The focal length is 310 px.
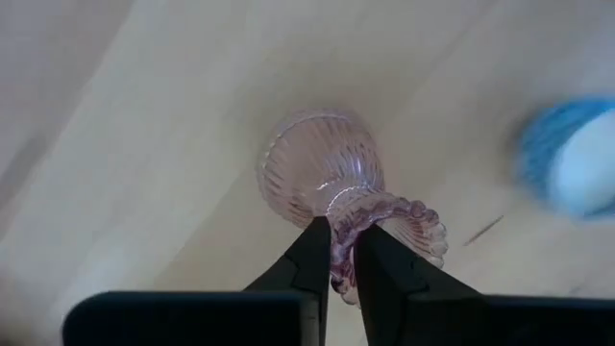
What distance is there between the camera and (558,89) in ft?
0.577

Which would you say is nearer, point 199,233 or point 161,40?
point 161,40

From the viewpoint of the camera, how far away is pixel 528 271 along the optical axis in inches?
8.59

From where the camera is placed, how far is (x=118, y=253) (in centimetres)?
20.4

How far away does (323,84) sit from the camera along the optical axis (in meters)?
0.171

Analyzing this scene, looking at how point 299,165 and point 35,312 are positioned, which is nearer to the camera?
point 299,165

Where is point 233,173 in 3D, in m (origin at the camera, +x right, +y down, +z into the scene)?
(-0.047, -0.002, 0.188)

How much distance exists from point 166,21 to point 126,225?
0.125 meters

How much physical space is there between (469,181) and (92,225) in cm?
24.0

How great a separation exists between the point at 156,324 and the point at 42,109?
19.6 cm

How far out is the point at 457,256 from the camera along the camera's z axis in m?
0.212

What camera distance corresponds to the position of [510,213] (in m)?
0.202

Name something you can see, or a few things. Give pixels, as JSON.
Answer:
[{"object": "pink ribbed glass holder", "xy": [322, 173]}]

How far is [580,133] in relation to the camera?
0.154 meters

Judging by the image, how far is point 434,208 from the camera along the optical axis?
199 mm

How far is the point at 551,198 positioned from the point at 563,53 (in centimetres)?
8.0

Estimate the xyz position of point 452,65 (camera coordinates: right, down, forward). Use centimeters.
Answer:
(7.8, -6.1, 17.0)

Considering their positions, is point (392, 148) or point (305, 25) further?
point (392, 148)
